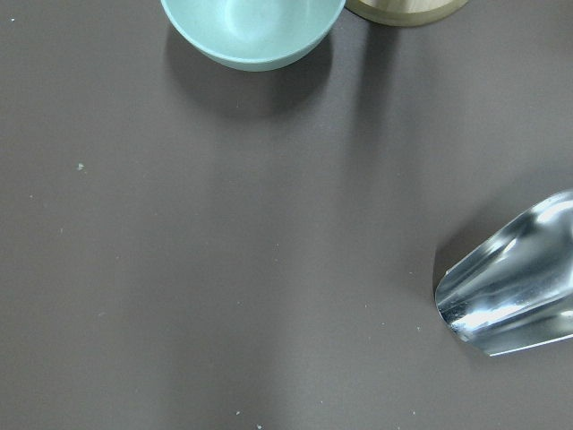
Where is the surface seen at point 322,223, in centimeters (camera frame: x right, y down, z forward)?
(2.9, 0.8, 32.7)

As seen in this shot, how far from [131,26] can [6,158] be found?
14.7 cm

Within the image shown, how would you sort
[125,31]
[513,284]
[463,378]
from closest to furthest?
[513,284]
[463,378]
[125,31]

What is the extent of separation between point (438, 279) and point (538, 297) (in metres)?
0.068

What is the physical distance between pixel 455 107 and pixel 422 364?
20.4 cm

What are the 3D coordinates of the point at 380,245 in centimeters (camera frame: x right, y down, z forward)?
(7.4, 2.5, 32.5)

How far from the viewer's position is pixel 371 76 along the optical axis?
1.098 ft

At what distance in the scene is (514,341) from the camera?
30.4cm

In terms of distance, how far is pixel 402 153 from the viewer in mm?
330

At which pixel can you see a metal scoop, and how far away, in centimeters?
[515,287], 29.3 centimeters

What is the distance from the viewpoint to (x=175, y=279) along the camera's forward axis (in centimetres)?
32.5

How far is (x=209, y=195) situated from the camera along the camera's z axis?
1.079 feet

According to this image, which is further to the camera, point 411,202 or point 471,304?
point 411,202

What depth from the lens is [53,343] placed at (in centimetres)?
32.2

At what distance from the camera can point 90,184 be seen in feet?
1.085

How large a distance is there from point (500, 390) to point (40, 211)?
0.385 metres

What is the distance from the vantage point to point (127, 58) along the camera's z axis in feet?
1.108

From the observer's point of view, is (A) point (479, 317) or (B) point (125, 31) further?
(B) point (125, 31)
